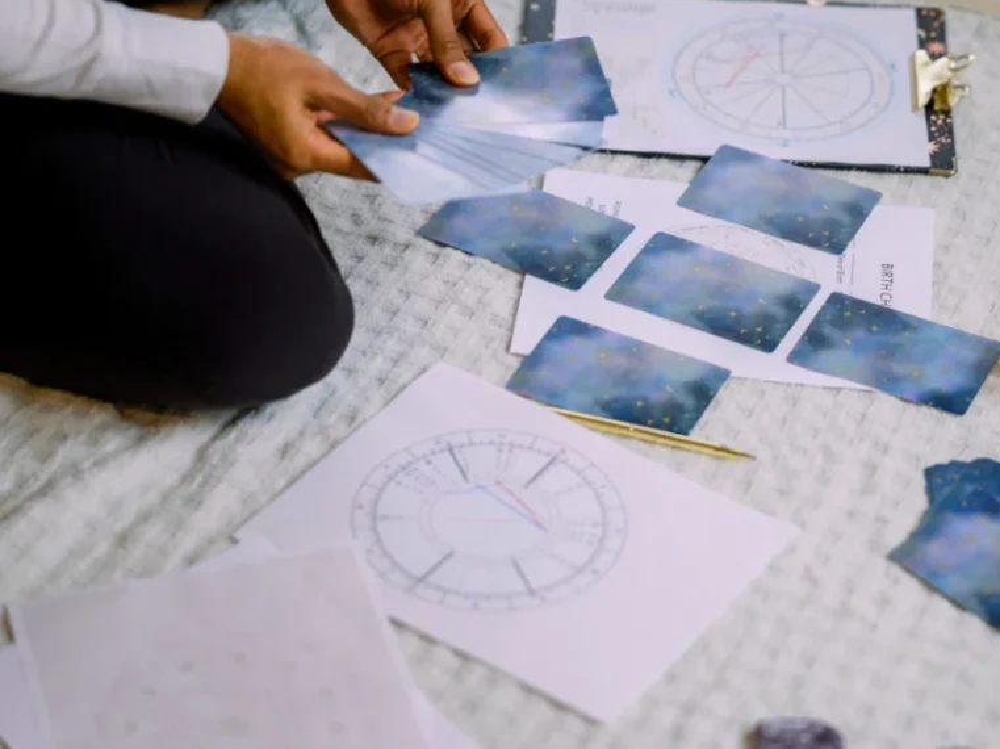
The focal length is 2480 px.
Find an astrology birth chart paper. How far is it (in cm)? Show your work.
Position in the image: (528, 538)
Opposite edges: (312, 469), (727, 602)
Apparent span = sqrt((727 - 312)^2 + (602 - 469)^2) = 436 px
Physical span ≈ 25.6 cm
Distance = focal length * physical span / apparent span = 2480 * 25.6 / 436 = 145.6 cm
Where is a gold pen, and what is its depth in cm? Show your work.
Position in the image: (651, 435)
Opposite edges: (551, 409), (754, 457)
Apparent span = sqrt((754 - 551)^2 + (457 - 409)^2) = 209 px
Physical span ≈ 12.8 cm
Distance = focal length * physical span / apparent span = 2480 * 12.8 / 209 = 151.9 cm
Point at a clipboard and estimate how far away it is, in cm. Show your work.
Position in the image: (793, 41)
Opposite edges: (522, 25), (950, 118)
Apparent span = sqrt((950 - 522)^2 + (118 - 25)^2) = 438 px
Physical span ≈ 31.3 cm
Distance = focal length * physical span / apparent span = 2480 * 31.3 / 438 = 177.2 cm
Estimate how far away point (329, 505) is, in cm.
146.8
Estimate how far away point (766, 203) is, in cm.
167.3
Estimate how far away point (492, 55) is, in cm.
161.2
